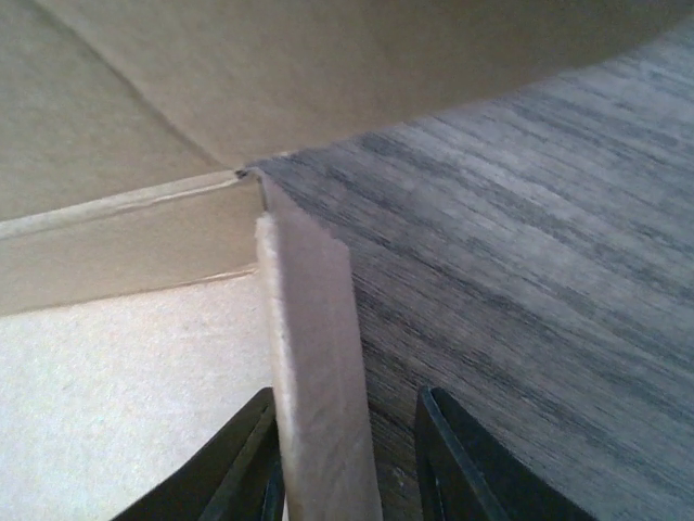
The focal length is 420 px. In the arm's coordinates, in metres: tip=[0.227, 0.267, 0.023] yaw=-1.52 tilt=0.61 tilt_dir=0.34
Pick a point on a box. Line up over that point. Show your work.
Box: pixel (159, 303)
Spot straight below the gripper: (351, 413)
Gap right in the image ~ -0.056 m
Gap up in the image ~ 0.025 m
Image right, in the arm's axes = (cos(yaw), sin(yaw)) = (cos(-1.52), sin(-1.52)) = (0.051, -0.999)
Image up, in the arm's axes = (-sin(yaw), cos(yaw)) = (0.999, 0.051)
Move = gap right * image right + gap up * image up = -0.056 * (0.051, -0.999) + 0.025 * (0.999, 0.051) = (0.022, 0.057) m
Goal = tip + move = (0.227, 0.267) + (0.022, 0.057) = (0.249, 0.324) m
Distance to move = sqrt(0.022**2 + 0.057**2) = 0.061 m
Lined up before moving (within 0.02 m)? 0.061 >= 0.02, so no
